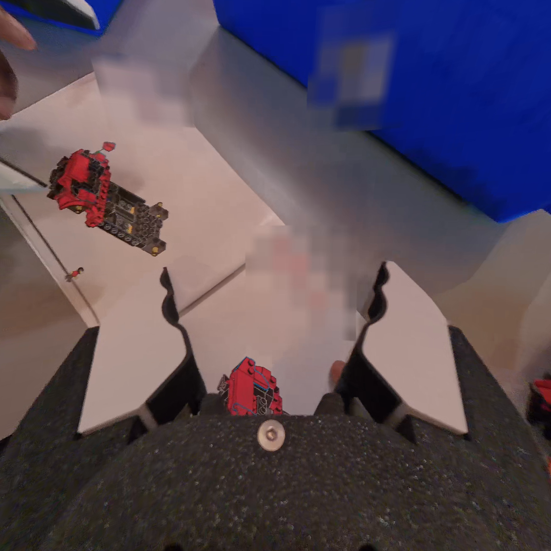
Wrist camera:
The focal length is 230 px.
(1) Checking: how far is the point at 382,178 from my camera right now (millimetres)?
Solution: I'd say 164 mm.
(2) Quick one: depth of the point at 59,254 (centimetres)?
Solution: Somewhere near 14.2 cm.
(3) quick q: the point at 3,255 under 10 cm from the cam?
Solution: No.
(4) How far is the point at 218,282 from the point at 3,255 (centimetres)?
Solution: About 13.2 cm, straight-line.
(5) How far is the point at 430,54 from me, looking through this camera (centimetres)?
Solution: Roughly 10.8 cm from the viewpoint.
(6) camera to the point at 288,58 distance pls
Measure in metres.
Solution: Roughly 0.167 m.
